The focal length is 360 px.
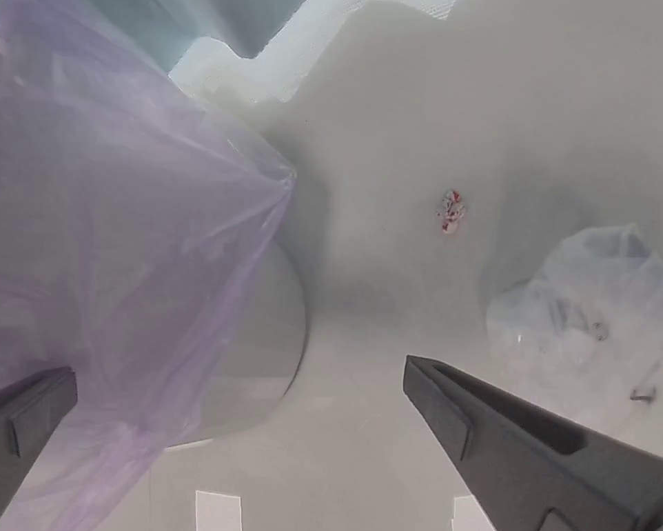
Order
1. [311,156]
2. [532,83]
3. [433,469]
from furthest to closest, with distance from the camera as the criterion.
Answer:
[311,156]
[532,83]
[433,469]

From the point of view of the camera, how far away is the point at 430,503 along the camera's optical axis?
0.619 feet

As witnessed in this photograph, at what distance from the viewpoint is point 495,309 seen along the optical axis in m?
0.21

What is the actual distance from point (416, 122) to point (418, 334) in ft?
0.54

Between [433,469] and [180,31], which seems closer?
[433,469]

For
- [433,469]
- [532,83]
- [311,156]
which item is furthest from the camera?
[311,156]

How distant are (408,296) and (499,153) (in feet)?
0.39

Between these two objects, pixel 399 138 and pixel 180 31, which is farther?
pixel 180 31

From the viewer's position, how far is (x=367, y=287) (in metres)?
0.26

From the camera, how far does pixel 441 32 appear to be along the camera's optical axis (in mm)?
294

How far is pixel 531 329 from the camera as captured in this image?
0.657 ft

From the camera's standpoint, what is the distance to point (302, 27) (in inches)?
14.20

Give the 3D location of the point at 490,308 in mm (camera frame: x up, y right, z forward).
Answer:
(-27, 96, 216)

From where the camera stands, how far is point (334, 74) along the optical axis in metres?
0.33

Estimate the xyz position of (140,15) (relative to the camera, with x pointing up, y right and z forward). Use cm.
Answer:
(30.0, -22.0, 32.1)

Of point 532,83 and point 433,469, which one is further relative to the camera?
point 532,83

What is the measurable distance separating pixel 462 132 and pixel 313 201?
131 mm

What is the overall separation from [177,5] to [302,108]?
21.2 centimetres

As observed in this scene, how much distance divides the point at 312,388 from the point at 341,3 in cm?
40.8

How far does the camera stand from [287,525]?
0.720ft

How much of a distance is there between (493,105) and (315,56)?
7.71 inches

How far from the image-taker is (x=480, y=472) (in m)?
0.08

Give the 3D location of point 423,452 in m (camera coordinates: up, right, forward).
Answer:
(-0.109, 0.056, 0.204)
